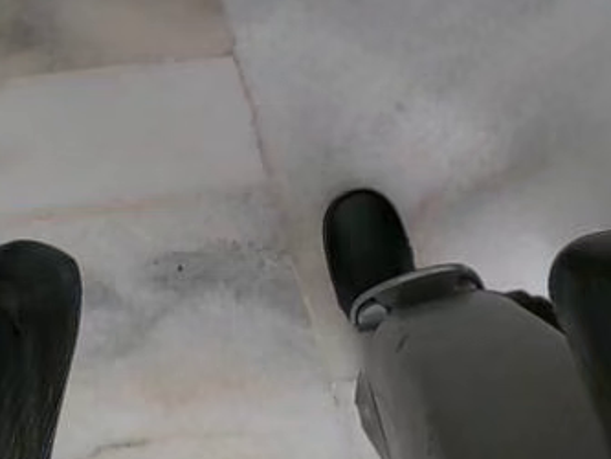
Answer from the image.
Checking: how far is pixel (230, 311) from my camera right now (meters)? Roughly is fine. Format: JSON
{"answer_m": 0.64}

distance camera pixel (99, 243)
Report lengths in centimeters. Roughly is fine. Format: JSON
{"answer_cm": 63}

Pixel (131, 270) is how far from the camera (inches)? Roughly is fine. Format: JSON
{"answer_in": 25}

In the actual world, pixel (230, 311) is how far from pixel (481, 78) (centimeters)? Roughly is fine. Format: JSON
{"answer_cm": 28}

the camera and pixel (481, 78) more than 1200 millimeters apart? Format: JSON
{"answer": false}

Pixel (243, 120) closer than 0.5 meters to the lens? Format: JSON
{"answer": false}

